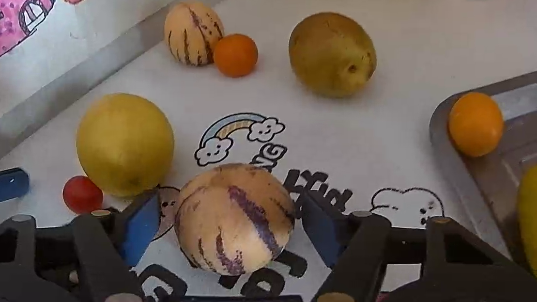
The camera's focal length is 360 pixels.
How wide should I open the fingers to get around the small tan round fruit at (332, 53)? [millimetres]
About 56 millimetres.
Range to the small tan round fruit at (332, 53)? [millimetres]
About 206 millimetres.
